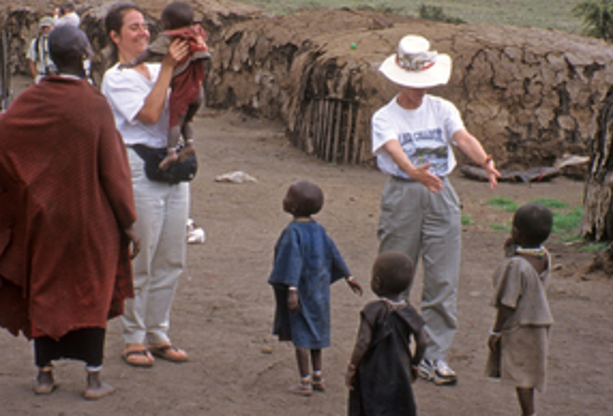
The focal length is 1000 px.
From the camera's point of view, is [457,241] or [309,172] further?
[309,172]

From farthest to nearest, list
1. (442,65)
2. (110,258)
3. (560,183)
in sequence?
(560,183) → (442,65) → (110,258)

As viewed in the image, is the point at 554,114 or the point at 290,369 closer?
the point at 290,369

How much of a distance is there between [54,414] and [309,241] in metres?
1.43

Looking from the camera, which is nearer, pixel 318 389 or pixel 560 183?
pixel 318 389

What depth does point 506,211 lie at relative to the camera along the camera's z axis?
11.1 meters

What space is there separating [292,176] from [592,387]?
733cm

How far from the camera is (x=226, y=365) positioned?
17.8 feet

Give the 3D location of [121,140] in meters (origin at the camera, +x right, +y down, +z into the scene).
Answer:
(-0.85, -0.31, 4.56)

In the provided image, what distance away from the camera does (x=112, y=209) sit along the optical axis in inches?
179

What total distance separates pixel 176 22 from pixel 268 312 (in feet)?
8.06

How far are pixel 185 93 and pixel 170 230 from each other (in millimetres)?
703

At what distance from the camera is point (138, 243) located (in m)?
4.83

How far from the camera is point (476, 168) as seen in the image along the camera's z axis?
1317cm

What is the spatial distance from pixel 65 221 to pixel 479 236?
6.02m

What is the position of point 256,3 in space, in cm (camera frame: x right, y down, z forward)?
(-171, -695, 3387)

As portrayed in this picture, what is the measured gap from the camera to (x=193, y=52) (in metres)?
4.82

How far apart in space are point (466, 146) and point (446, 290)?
751mm

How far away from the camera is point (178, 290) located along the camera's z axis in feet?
23.3

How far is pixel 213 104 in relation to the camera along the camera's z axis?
19378mm

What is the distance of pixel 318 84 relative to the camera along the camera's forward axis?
1411 cm

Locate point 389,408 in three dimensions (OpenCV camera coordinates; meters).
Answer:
(0.32, 0.78, 4.00)

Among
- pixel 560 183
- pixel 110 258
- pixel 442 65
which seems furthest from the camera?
pixel 560 183
